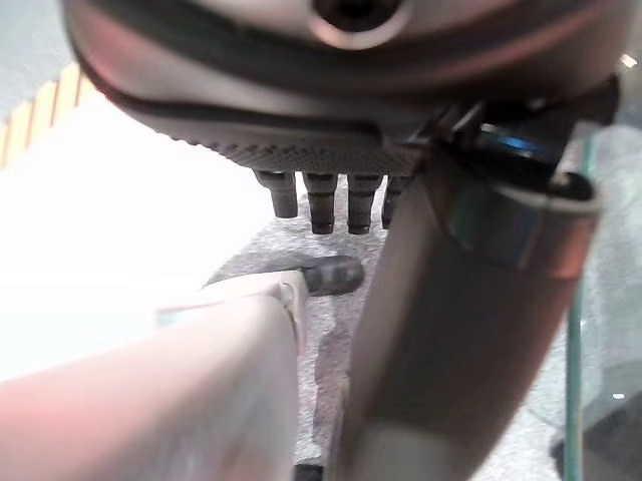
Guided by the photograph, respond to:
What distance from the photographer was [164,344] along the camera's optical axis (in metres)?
0.128

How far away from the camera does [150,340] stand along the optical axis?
136mm

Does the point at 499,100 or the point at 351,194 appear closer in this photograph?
the point at 499,100

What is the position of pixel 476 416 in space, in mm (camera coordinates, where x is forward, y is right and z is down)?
(74, 35, 40)

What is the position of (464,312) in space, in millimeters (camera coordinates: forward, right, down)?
(63, 27, 13)

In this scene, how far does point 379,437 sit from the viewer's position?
8.8 centimetres

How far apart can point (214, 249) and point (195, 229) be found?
0.161ft

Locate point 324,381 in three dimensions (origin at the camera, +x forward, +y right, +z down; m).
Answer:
(0.534, -0.017, 0.230)

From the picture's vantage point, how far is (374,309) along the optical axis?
86 millimetres

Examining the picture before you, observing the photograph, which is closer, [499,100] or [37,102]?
[499,100]

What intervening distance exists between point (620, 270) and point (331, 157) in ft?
2.316

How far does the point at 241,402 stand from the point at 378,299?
0.240 feet

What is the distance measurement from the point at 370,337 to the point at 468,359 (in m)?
0.027

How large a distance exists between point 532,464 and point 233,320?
636 millimetres

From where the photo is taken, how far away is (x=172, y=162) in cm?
55.9

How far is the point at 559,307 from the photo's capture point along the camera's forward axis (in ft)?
0.200

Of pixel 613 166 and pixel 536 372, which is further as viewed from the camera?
pixel 613 166

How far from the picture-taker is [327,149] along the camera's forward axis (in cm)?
6.9

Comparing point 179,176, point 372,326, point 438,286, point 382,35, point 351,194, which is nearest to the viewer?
point 382,35

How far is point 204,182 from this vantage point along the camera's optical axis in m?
0.557

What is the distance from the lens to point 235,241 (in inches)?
21.66

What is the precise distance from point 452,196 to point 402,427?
0.063 m

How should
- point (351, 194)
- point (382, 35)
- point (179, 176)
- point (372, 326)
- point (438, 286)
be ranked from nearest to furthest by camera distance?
point (382, 35) < point (438, 286) < point (372, 326) < point (351, 194) < point (179, 176)
